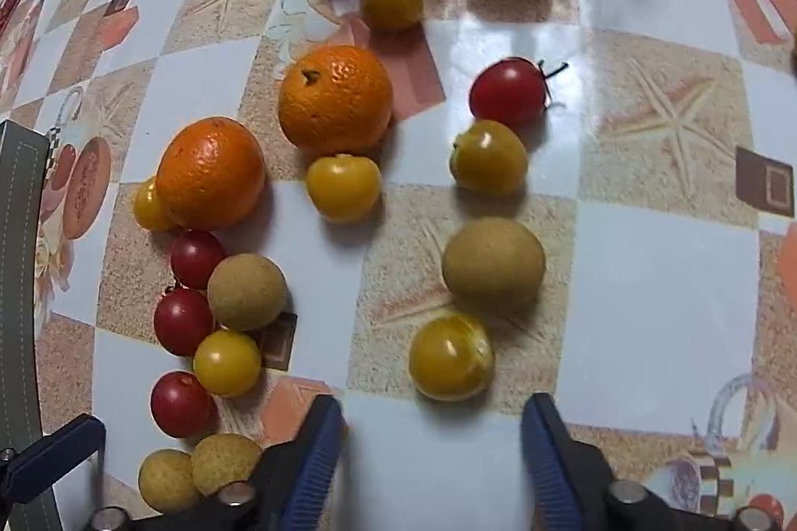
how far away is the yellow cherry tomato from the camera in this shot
Roughly 4.4 inches.
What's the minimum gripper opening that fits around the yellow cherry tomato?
Roughly 0.9 inches.
